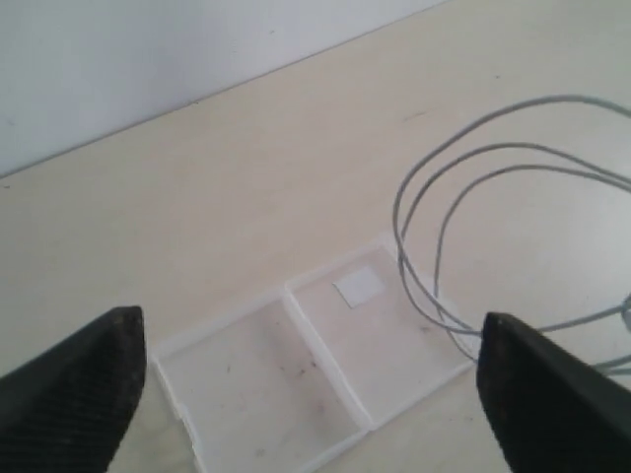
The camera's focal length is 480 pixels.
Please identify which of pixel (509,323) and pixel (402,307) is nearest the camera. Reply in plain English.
Of pixel (509,323) and pixel (402,307), the one in front from the camera's view is pixel (509,323).
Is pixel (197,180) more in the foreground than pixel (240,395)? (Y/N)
N
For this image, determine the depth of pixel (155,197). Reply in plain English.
The distance between the lens and pixel (155,197) is 409mm.
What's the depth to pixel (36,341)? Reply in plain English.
From the lens, pixel (36,341) is about 326mm away.
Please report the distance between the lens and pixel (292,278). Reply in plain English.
The image puts pixel (292,278) at a depth of 362mm.
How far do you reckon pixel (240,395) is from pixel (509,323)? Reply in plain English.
distance from pixel (240,395) to pixel (509,323) is roughly 235mm
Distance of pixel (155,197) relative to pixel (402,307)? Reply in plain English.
The direct distance between pixel (402,307) and pixel (155,197) works out to 222mm.
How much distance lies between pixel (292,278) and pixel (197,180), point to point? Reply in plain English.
From pixel (292,278) to pixel (197,180) it is 130mm.
